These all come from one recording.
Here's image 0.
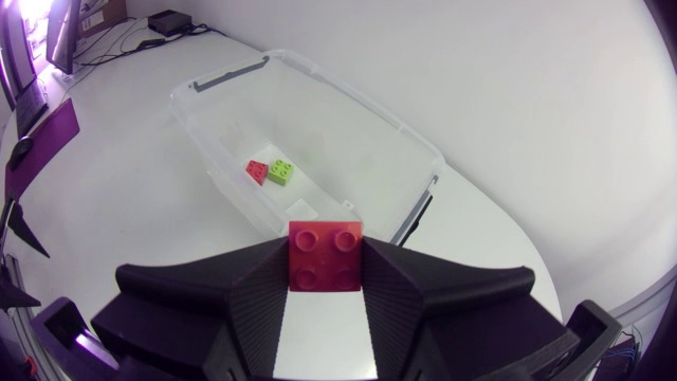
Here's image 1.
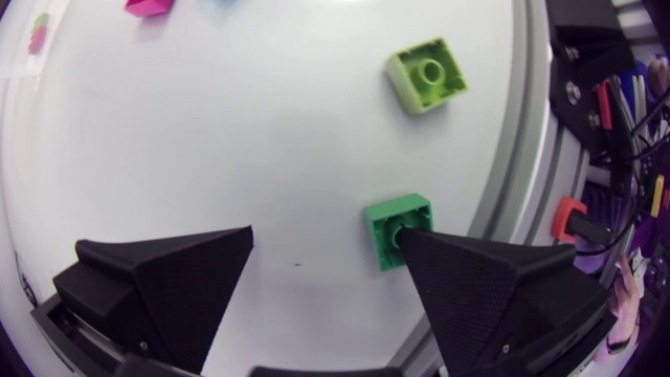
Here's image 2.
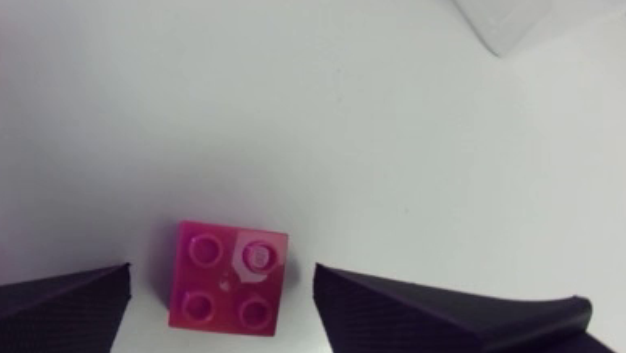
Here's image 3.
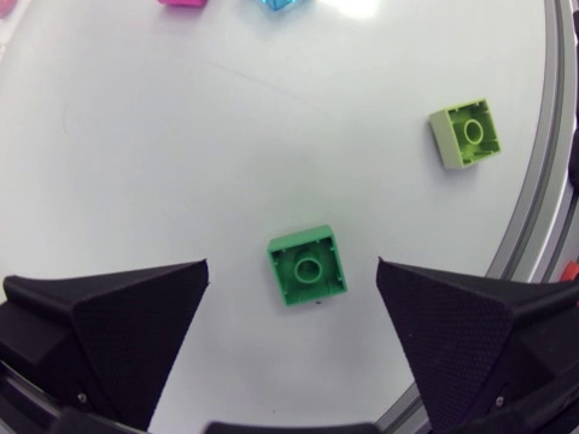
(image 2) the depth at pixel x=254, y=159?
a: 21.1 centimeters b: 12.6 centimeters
b

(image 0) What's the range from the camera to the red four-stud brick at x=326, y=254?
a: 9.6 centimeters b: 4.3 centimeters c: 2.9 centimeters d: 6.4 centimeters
a

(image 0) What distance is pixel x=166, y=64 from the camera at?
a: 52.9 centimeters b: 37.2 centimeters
a

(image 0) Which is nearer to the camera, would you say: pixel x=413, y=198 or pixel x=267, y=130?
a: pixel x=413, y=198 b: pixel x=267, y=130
a

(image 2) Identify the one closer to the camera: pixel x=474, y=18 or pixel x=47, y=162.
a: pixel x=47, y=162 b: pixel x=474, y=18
a

